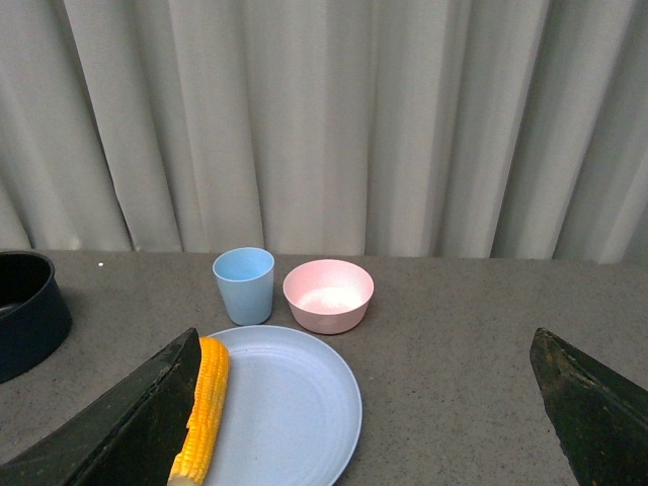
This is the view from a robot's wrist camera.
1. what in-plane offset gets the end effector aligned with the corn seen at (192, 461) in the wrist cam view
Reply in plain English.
11.9 centimetres left and 25.2 centimetres down, then it's aligned.
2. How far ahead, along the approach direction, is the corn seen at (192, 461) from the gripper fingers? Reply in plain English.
Around 12.4 centimetres forward.
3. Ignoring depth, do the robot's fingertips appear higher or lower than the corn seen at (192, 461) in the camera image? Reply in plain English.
The robot's fingertips are higher in the camera image.
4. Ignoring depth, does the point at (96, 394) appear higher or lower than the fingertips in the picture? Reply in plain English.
The point at (96, 394) is lower in the picture.
